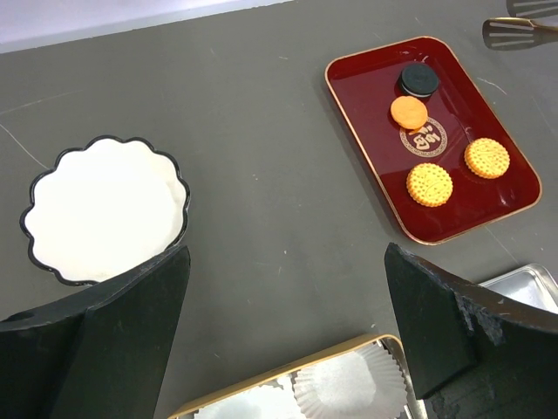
What left-right shift would put the TCP in line with the gold box located at (288,382)? Answer in a sentence.
Relative to the jaws, the side-to-side position of the gold box located at (288,382) is 0.3 cm right.
The white fluted dish located at (105,210): how far in front of the fingers, along the direction the hand points? Answer in a sentence.
Depth-wise, along the approach, the white fluted dish located at (105,210) lies in front of the fingers by 12.3 cm.
Estimate the straight-line distance from the gripper tips to the orange cookies located at (429,183). Reply in plain English.
Straight-line range from the fingertips to the orange cookies located at (429,183): 25.9 cm.
Tell me the distance from the viewpoint to the gold box located at (288,382). Answer in a sentence.
The gold box located at (288,382) appears at a camera distance of 27.8 cm.
Is the gripper more to the left than the white fluted dish located at (105,210) is? Reply YES or NO.
NO
What is the fingertip distance to the black cookie located at (418,78)? Answer in a sentence.
Measured from the fingertips, the black cookie located at (418,78) is 34.5 cm away.
